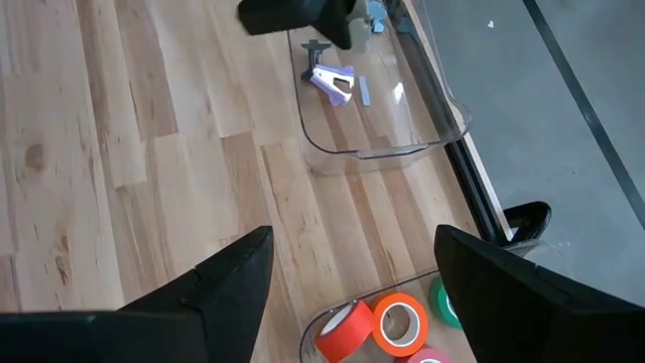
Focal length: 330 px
Left or right of the gripper: the green roll at 441,309?
Answer:
Right.
Quick sanity check: is the orange tape roll at 346,331 closer than 5 inches to the end effector tips? (yes/no)
Answer:
No.
Does the hand have to go higher or lower in its camera image to point at the green roll at 441,309?
Answer:
Down.
